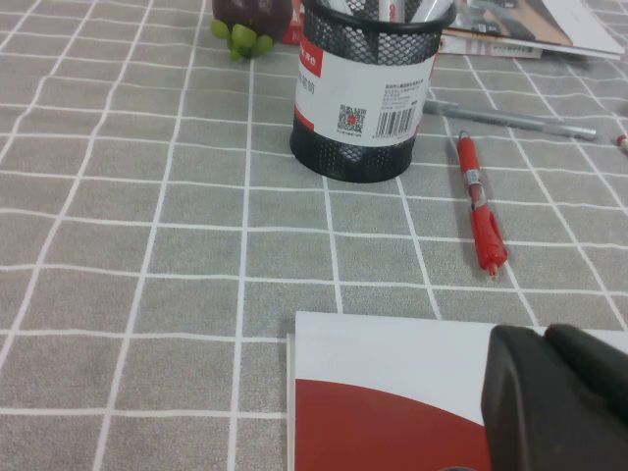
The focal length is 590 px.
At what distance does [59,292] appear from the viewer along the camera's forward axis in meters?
0.281

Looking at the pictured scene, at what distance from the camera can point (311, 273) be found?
308 mm

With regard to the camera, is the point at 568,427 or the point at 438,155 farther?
the point at 438,155

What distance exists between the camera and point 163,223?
32.7 centimetres

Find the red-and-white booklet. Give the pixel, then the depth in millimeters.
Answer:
[392,393], 252 millimeters

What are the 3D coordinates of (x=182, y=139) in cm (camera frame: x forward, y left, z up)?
(39.1, 8.3, 6.8)

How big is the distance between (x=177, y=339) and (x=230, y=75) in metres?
0.267

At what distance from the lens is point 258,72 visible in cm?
47.8

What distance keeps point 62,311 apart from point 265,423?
109mm

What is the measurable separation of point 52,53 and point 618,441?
0.490 meters

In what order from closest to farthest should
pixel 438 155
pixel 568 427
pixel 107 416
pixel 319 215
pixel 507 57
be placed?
1. pixel 568 427
2. pixel 107 416
3. pixel 319 215
4. pixel 438 155
5. pixel 507 57

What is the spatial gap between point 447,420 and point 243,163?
0.678ft

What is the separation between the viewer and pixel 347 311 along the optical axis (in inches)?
11.42

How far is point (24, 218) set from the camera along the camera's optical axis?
318mm

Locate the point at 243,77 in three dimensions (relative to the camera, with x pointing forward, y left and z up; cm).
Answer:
(46.9, 5.0, 13.1)

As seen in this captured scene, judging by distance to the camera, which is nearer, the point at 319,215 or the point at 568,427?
the point at 568,427

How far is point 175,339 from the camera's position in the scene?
0.877 ft

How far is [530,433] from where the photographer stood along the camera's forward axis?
0.232 ft

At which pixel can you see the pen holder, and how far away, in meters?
(365, 88), 0.335 meters
